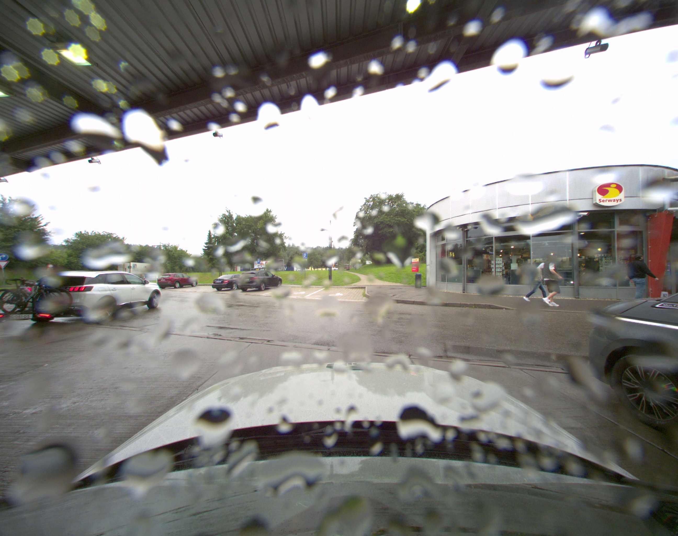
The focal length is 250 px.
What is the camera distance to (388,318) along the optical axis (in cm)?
765

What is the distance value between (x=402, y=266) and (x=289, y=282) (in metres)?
16.9

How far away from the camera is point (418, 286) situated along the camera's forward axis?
17.2 m

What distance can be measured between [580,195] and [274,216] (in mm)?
50991

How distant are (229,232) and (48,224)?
2798 centimetres

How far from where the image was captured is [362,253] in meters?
56.0

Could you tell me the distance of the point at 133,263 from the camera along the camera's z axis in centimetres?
6478

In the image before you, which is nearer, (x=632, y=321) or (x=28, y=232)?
(x=632, y=321)

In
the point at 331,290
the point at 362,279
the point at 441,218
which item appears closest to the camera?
the point at 441,218

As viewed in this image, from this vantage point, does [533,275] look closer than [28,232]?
Yes

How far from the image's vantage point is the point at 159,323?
7598 millimetres

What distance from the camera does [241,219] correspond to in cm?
4991

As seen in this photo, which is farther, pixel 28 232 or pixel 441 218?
pixel 28 232

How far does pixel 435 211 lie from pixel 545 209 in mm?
5795

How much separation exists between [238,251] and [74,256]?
107 ft

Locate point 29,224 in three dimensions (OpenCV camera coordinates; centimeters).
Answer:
(-5194, -693, 4199)

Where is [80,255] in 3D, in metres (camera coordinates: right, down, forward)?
(-54.58, -2.23, 52.63)

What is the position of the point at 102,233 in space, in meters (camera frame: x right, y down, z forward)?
(-55.76, -7.56, 58.68)

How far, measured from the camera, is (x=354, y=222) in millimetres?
48116

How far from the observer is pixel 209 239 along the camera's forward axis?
1876 inches

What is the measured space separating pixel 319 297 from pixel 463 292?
791 cm

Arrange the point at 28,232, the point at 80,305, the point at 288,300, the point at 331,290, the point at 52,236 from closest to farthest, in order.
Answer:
the point at 80,305, the point at 288,300, the point at 331,290, the point at 28,232, the point at 52,236

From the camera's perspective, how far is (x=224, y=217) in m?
52.8
